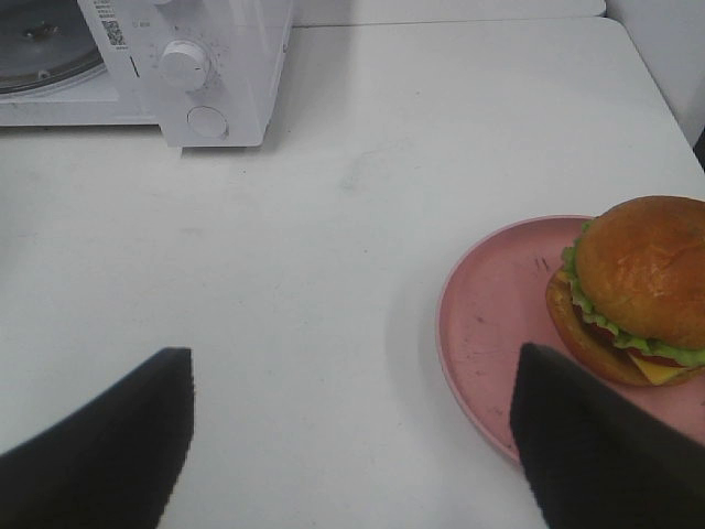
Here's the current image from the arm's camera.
Measured against the claw, the burger @ [639, 287] lies right.
Measured at the fingertips, my distance to the round pink plate @ [496, 320] is 30 cm.
